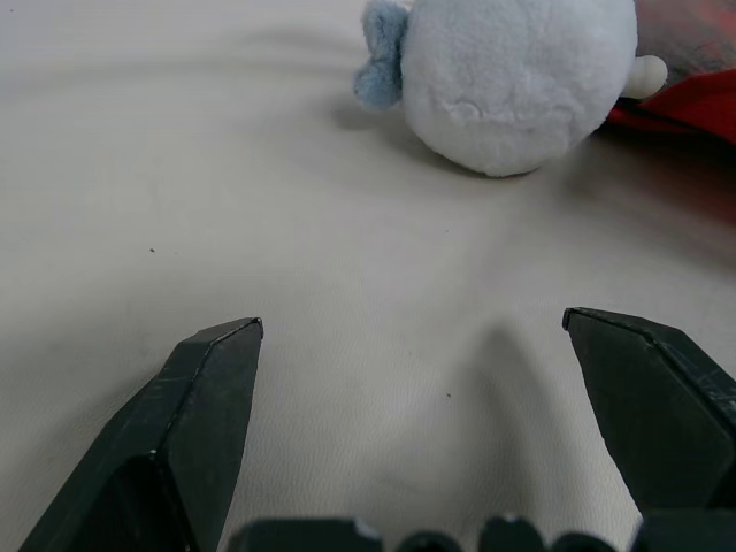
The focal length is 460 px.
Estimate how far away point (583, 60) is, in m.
0.131
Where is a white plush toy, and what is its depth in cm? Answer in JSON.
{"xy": [506, 75], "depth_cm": 13.7}
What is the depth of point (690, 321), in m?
0.138
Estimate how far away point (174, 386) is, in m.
0.068
